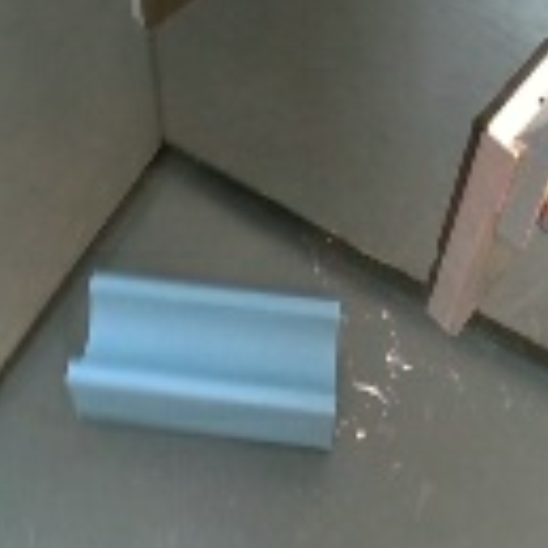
Query: Which is closer to the camera if you compare pixel x=435, y=439 and pixel x=116, y=142? Reply in plain English.
Result: Looking at pixel x=435, y=439 and pixel x=116, y=142, the camera sits closer to pixel x=435, y=439.
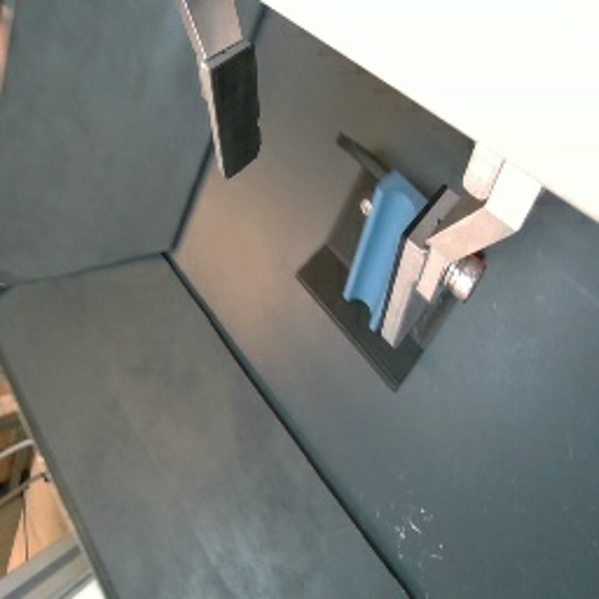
Query: Which is closer to the camera if you compare pixel x=342, y=244 and pixel x=197, y=118? Reply in plain English.
Result: Looking at pixel x=342, y=244 and pixel x=197, y=118, the camera sits closer to pixel x=342, y=244.
